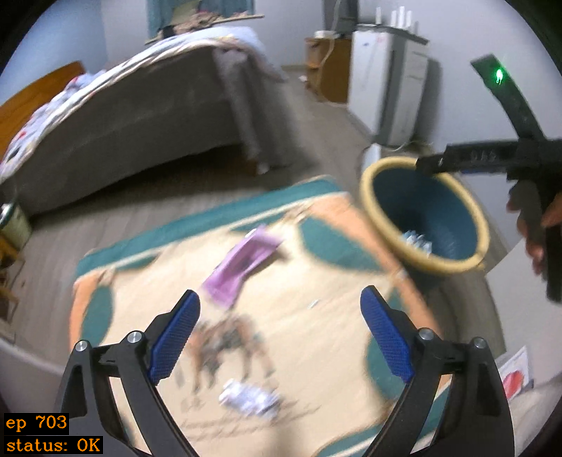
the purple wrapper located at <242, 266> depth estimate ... 26 cm.
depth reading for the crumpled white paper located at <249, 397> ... 17 cm.
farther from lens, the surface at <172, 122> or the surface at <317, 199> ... The surface at <172, 122>.
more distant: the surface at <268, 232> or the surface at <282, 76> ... The surface at <282, 76>.
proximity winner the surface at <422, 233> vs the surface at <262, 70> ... The surface at <422, 233>.
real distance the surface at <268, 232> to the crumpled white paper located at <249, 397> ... 21 cm.
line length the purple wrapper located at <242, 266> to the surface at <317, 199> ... 16 cm.
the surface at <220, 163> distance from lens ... 84 cm.
